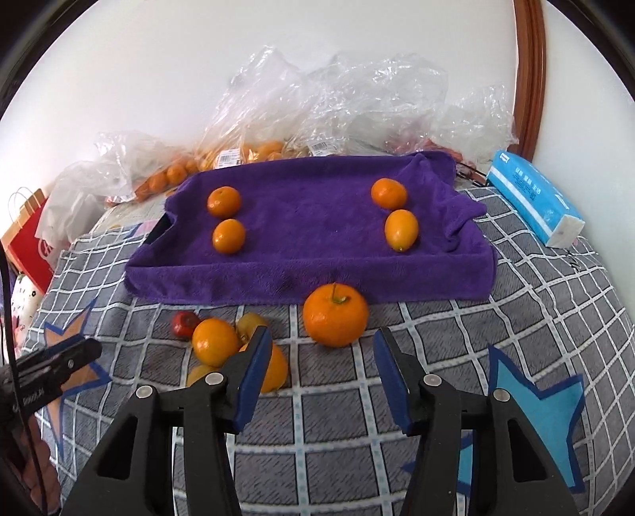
the point at (496, 391) depth from viewpoint (millimeters) = 61
the point at (445, 328) depth from viewpoint (millimeters) = 160
the point at (370, 164) depth from viewpoint (millimeters) = 305
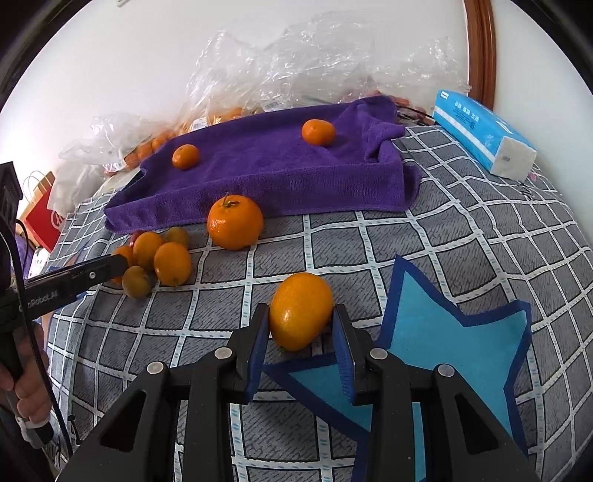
the point at (145, 281) depth from viewpoint (millimeters) = 151
the point at (432, 396) depth from viewpoint (millimeters) = 55
the point at (137, 100) depth from viewpoint (millimeters) = 374
